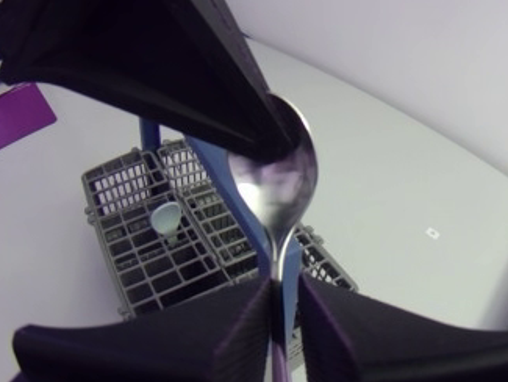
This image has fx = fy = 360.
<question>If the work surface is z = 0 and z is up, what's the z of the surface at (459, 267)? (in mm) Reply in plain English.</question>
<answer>Its height is 0 mm.</answer>
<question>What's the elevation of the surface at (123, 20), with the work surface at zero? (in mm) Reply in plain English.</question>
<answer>Its height is 300 mm.</answer>
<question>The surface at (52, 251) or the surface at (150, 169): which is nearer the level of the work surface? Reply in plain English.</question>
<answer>The surface at (52, 251) is lower.</answer>
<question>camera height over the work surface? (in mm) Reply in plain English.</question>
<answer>It's 327 mm up.</answer>
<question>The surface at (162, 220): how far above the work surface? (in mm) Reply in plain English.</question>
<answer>Its height is 138 mm.</answer>
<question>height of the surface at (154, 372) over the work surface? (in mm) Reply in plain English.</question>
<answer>Its height is 283 mm.</answer>
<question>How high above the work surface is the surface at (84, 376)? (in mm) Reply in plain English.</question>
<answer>It's 279 mm up.</answer>
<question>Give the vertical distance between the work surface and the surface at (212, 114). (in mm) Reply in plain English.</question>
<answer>Its height is 274 mm.</answer>
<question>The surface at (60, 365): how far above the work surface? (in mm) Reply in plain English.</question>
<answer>It's 280 mm up.</answer>
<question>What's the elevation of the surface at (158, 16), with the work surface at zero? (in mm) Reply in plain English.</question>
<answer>Its height is 301 mm.</answer>
